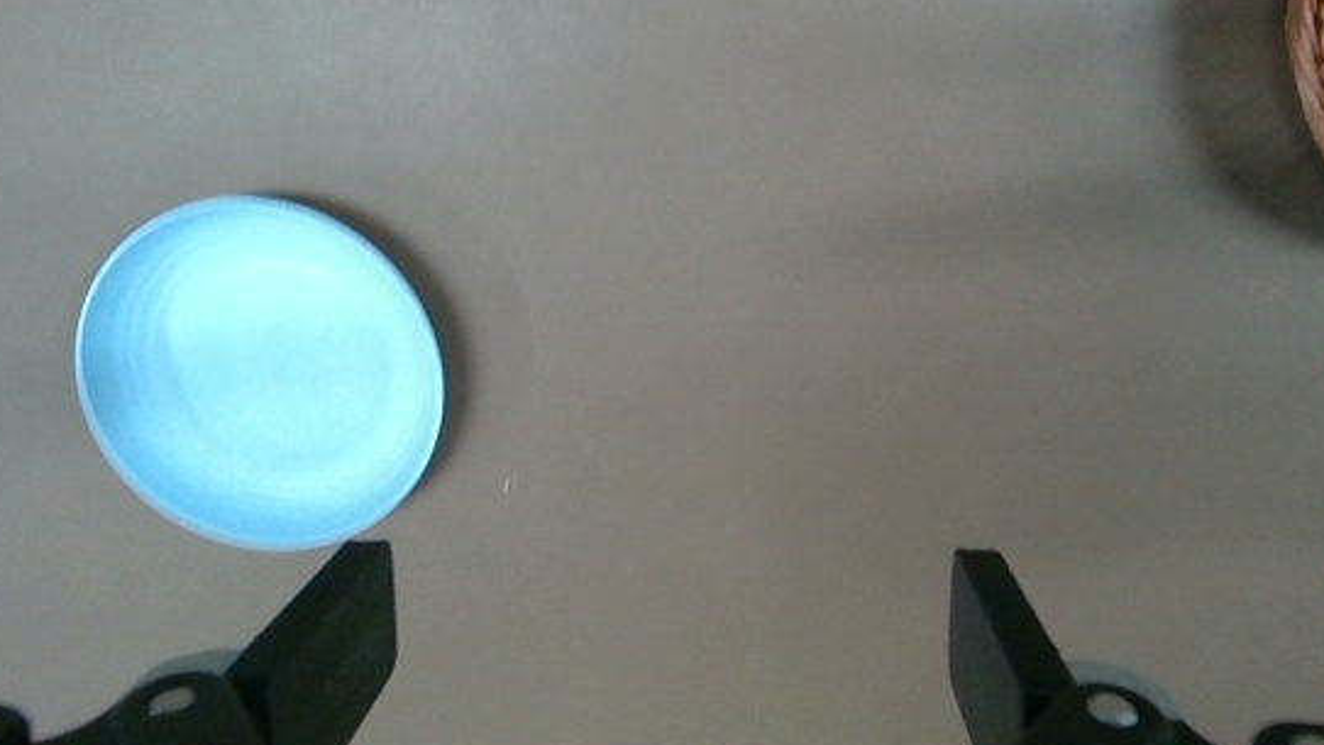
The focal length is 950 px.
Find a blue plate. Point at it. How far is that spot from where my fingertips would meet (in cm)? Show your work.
Where the fingertips would meet: at (673, 602), depth ~ 16.4 cm
Blue plate: at (255, 355), depth ~ 52.3 cm
Forward = object depth - fingertip depth = 52.3 - 16.4 = 35.9 cm
Right of the fingertips ~ -25.5 cm
Down from the fingertips ~ -0.1 cm
Distance = sqrt(forward**2 + right**2 + down**2) = sqrt(35.9**2 + (-25.5)**2 + (-0.1)**2) = 44.0 cm
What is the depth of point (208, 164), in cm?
50.5
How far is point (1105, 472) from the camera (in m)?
0.541
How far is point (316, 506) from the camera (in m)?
0.536
